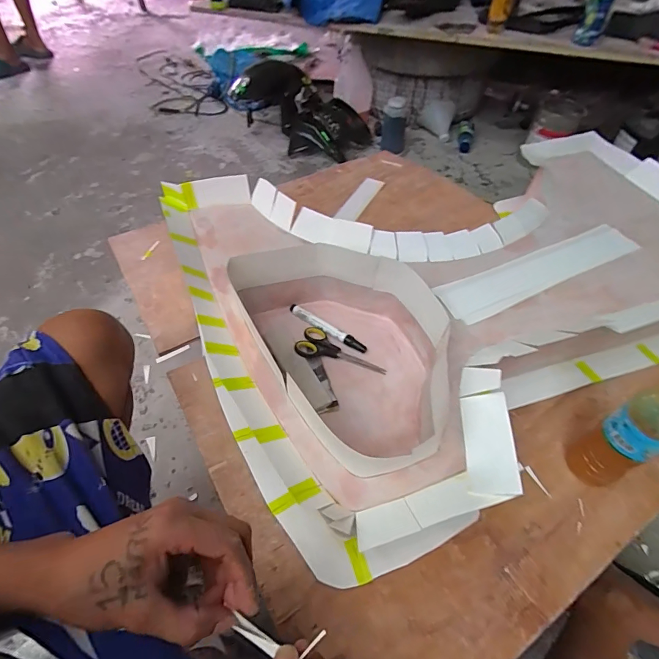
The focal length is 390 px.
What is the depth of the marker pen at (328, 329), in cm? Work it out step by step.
Opposite edges: (290, 307), (366, 351)
Actual size across the line of sight ≈ 13.9 cm
Size in pixels = √((366 − 290)² + (351 − 307)²) = 88 px
Depth = focal length × actual size / size in pixels = 390 × 13.9 / 88 = 61.6 cm
